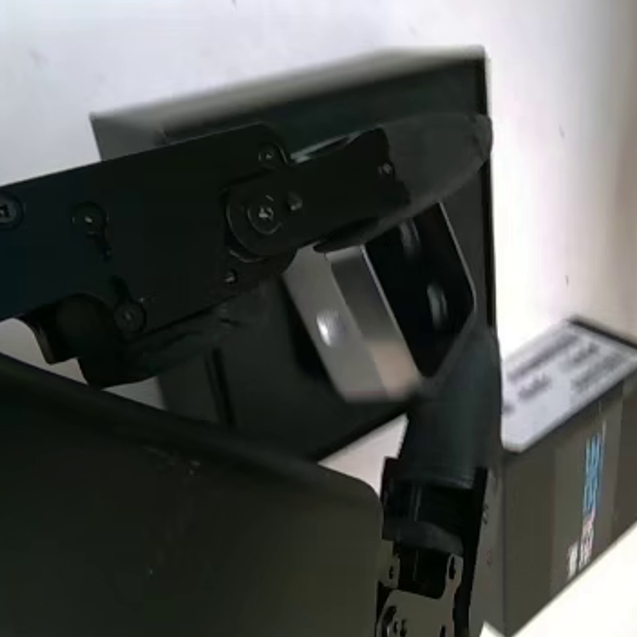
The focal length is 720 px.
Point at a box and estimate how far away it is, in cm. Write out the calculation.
Position in the image: (579, 386)
Edges: (561, 591), (584, 322)
Size in the image = √((584 - 561)² + (591 - 322)²) = 270 px
Real size ≈ 9.5 cm
Distance from the camera = focal length × real size / size in the image = 720 × 9.5 / 270 = 25.3 cm
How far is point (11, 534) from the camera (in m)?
0.06
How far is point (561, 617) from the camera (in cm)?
32.3
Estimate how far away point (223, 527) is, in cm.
7.0
